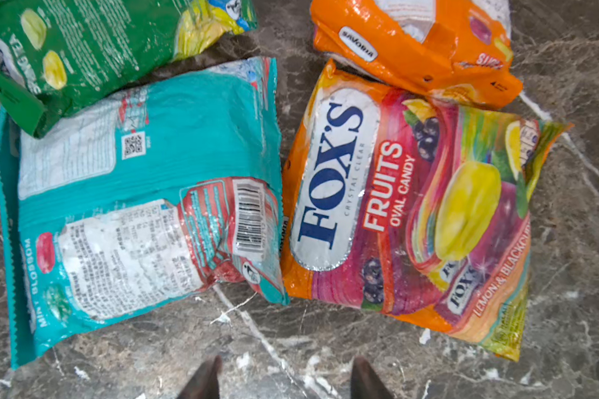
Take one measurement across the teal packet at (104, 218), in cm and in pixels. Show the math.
True span ≈ 13.9 cm
Edge pixels: (3, 241), (281, 180)
Apparent span = √((281 − 3)² + (241 − 180)²) = 285 px
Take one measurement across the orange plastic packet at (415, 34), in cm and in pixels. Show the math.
True span ≈ 11.2 cm
Edge pixels: (314, 34), (510, 34)
Apparent span = 510 − 314 = 196 px
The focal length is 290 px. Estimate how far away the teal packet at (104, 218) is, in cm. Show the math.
Depth = focal length × true span / apparent span = 290 × 13.9 / 285 = 14.1 cm
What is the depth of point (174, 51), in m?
0.152
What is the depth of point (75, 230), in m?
0.133
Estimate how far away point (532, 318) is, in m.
0.183
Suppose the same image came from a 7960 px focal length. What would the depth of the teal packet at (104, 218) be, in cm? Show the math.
Depth = focal length × true span / apparent span = 7960 × 13.9 / 285 = 388.2 cm
